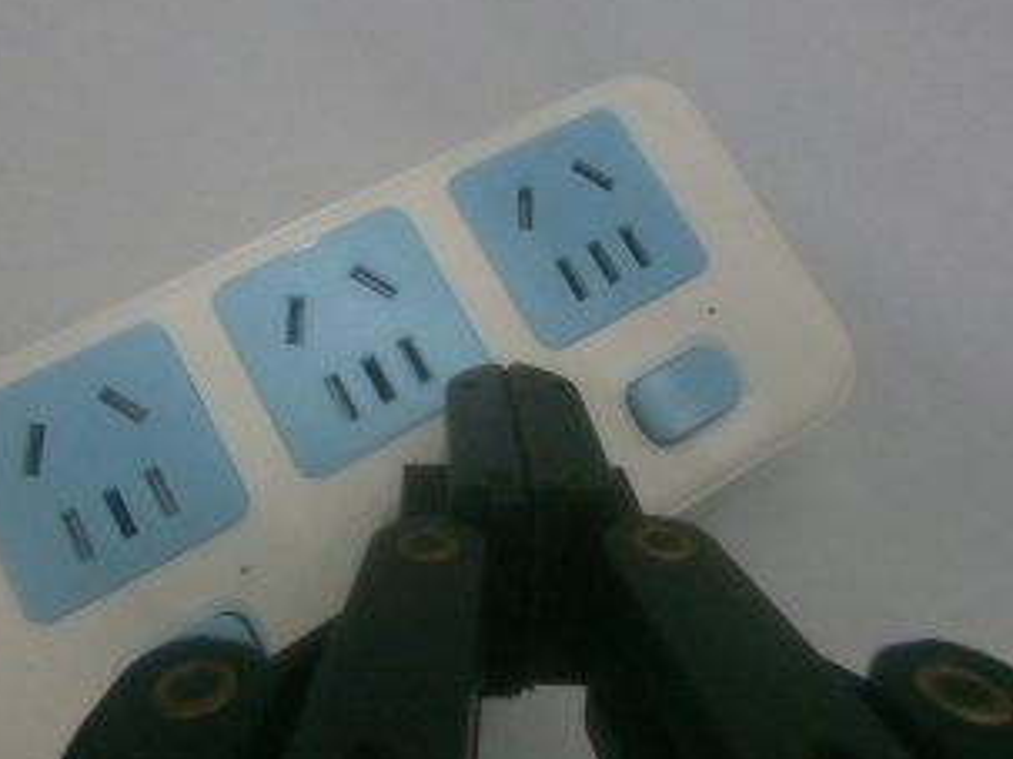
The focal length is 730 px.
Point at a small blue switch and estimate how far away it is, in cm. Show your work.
Position in the image: (683, 389)
Edges: (636, 424), (733, 363)
Size in the image = sqrt((733 - 636)^2 + (424 - 363)^2) = 115 px
Physical size ≈ 1.9 cm
Distance from the camera = focal length * physical size / size in the image = 730 * 1.9 / 115 = 12.1 cm
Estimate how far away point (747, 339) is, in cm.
11.9
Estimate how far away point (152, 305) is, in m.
0.11
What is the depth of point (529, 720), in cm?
13.1
